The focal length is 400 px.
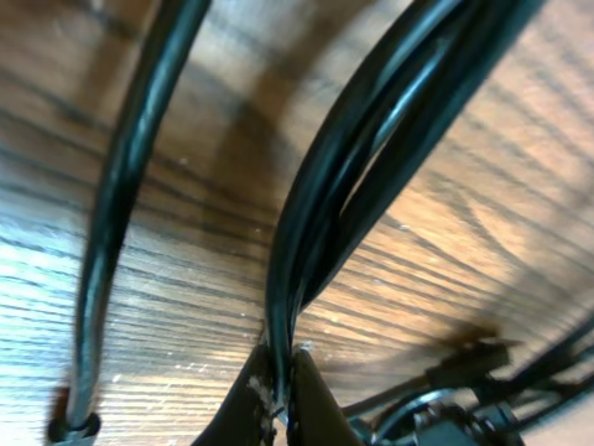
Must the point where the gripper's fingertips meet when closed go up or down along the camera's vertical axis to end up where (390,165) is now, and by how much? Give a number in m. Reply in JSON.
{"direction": "up", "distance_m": 0.045}

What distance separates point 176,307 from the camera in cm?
9.1

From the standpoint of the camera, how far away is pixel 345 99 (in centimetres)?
6.8

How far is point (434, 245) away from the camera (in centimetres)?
11.1

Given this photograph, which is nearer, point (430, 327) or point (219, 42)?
point (219, 42)

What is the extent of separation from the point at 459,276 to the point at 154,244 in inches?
3.70

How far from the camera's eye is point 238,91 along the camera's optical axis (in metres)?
0.06

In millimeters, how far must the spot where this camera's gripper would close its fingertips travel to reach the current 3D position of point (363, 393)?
81

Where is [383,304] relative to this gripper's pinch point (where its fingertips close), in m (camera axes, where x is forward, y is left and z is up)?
(0.027, -0.029, 0.010)

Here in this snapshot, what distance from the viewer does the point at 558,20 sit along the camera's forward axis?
0.08m

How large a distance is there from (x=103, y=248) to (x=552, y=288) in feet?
0.53

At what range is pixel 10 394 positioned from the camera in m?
0.09

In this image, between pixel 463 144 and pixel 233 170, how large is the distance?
5.1 centimetres

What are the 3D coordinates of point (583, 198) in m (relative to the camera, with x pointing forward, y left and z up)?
(0.123, -0.087, 0.007)

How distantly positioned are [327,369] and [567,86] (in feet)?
0.35

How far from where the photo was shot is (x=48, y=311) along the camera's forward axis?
0.08 meters

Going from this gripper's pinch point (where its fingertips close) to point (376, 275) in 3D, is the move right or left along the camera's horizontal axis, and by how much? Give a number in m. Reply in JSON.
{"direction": "right", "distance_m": 0.025}

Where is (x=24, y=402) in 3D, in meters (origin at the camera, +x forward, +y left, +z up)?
(0.094, 0.066, -0.043)

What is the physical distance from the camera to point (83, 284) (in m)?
0.07

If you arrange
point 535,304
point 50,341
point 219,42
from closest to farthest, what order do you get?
point 219,42
point 50,341
point 535,304

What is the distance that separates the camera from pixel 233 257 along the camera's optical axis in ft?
0.29

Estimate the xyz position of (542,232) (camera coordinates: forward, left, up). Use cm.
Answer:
(12.7, -7.7, -0.3)

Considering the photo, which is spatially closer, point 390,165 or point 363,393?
point 390,165

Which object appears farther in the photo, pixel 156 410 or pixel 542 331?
pixel 542 331

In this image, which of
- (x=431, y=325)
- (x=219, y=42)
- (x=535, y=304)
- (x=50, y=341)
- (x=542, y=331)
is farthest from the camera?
(x=542, y=331)

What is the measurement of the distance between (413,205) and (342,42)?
0.149 ft
